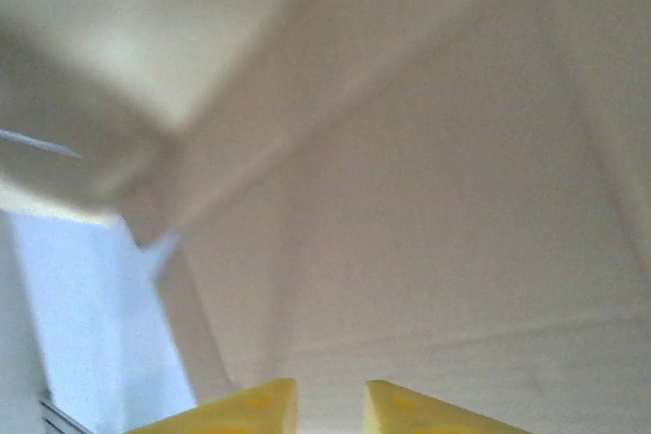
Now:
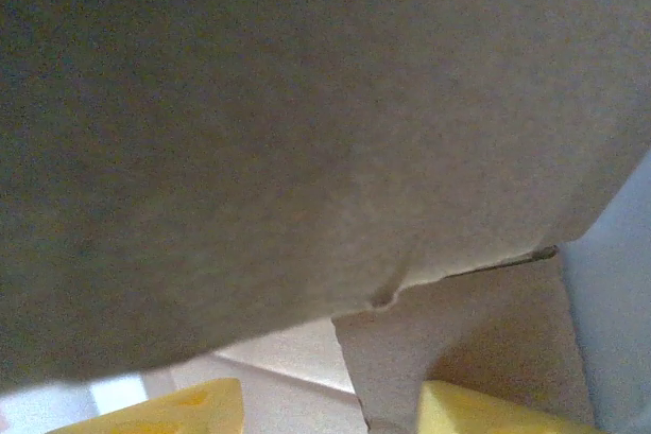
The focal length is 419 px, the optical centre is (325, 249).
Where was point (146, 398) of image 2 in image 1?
[144, 299]
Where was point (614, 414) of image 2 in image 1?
out of view
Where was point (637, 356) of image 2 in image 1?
out of view
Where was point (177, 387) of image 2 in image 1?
[204, 261]
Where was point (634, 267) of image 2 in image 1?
out of view
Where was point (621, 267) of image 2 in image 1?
out of view
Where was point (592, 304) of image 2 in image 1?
out of view
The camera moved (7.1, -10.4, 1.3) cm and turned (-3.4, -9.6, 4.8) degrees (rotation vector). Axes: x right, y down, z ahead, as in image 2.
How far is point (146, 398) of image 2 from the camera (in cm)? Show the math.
In image 1: (144, 299)
Lens distortion: small
Corrected for the turn = (144, 299) rotated by (3.4, 9.6, -4.8) degrees = (227, 283)
Parallax in y = 283 - 398 = -115 px
Pixels from centre = 283 - 249 = 34 px
Depth = (focal length * move down - pixels from centre * move ahead) / parallax = (419 * (-10.4) - 34 * 1.3) / (-115) = (-4357.6 - 44.2) / (-115) = -4401.8 / (-115) = 38.3 cm
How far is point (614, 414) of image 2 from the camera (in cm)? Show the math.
In image 1: out of view, so can't triangulate
Depth ≈ 8.1 cm
